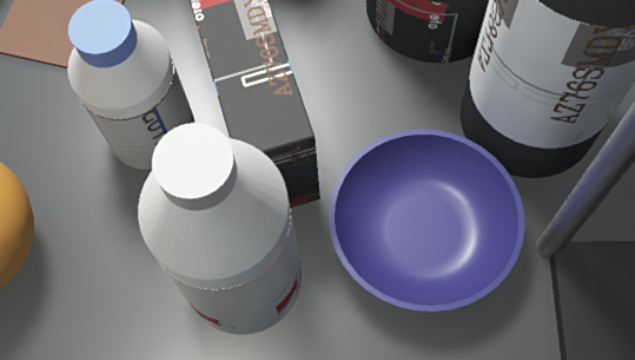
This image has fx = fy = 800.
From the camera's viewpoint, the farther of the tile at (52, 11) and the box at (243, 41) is the tile.
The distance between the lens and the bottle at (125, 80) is 38.6 centimetres.
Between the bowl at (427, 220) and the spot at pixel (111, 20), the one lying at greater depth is the bowl at (427, 220).
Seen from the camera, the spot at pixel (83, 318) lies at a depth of 43.1 centimetres.
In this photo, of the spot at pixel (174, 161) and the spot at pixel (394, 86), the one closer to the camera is the spot at pixel (174, 161).
